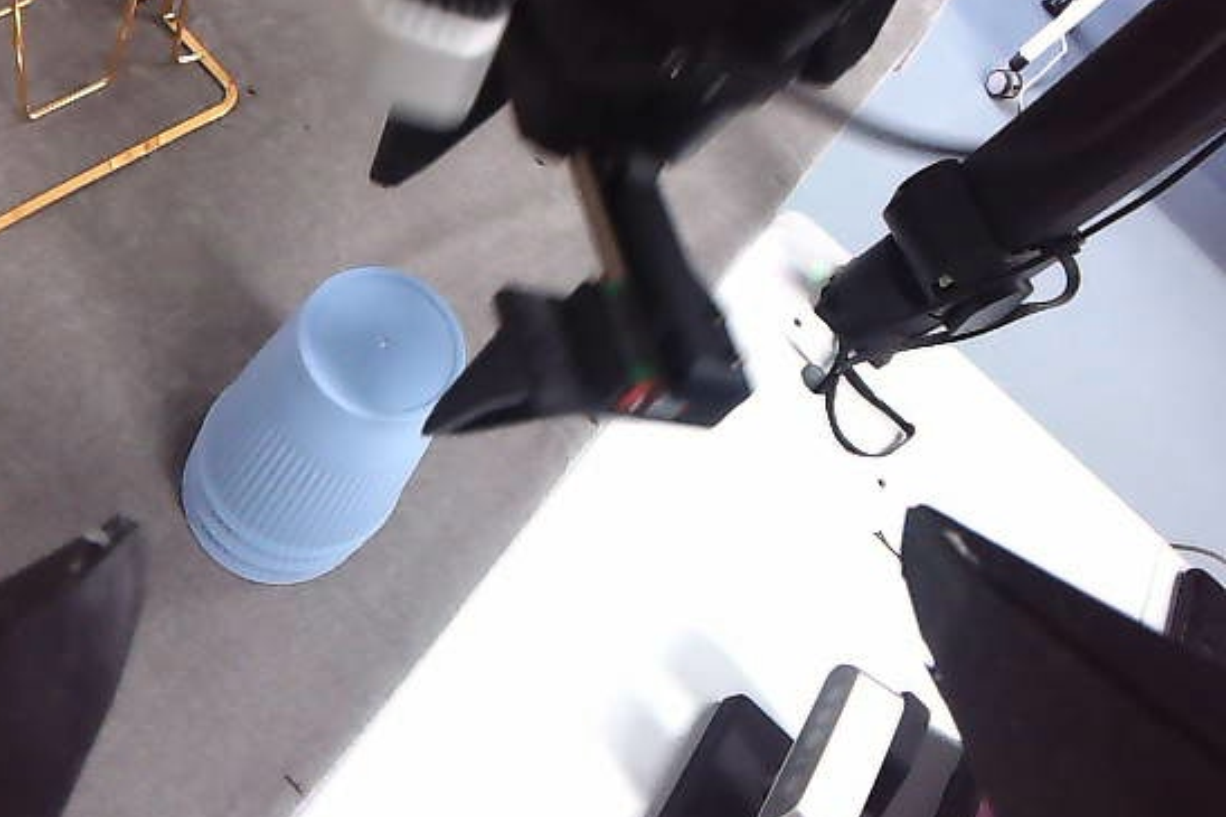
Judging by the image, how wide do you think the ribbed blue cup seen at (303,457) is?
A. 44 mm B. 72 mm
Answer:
B
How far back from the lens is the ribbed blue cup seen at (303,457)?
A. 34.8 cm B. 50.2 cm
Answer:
A
